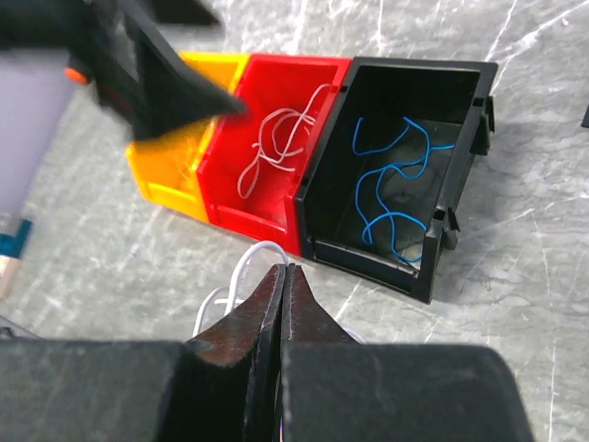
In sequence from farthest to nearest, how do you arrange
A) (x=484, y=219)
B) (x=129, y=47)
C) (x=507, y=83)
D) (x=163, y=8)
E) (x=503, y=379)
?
(x=507, y=83) → (x=484, y=219) → (x=163, y=8) → (x=129, y=47) → (x=503, y=379)

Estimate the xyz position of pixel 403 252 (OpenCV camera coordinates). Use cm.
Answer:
(9.6, 2.8, 34.2)

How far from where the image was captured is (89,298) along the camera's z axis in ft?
1.709

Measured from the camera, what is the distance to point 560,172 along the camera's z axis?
0.309m

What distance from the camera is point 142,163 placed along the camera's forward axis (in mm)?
453

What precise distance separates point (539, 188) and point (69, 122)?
2.408 ft

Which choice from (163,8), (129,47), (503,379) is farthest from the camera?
(163,8)

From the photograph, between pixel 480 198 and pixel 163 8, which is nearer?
pixel 163 8

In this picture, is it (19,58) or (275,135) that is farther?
(275,135)

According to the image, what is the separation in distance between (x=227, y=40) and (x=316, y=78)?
248mm

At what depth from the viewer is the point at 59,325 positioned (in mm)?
533

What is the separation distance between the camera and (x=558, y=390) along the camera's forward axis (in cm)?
26.4

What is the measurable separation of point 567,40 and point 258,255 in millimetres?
352

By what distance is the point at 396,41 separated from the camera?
0.426 metres

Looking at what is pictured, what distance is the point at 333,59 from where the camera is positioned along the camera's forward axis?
356 millimetres

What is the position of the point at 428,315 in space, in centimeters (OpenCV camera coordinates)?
(11.1, 7.8, 32.0)

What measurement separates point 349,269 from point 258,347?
0.262 meters

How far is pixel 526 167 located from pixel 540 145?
2.2cm

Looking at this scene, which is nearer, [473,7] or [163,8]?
[163,8]

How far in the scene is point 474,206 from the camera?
1.086 ft

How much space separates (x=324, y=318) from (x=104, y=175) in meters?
0.592

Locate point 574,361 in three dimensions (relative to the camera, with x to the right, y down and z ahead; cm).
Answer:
(19.6, 9.8, 26.6)

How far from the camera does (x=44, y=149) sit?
722 mm
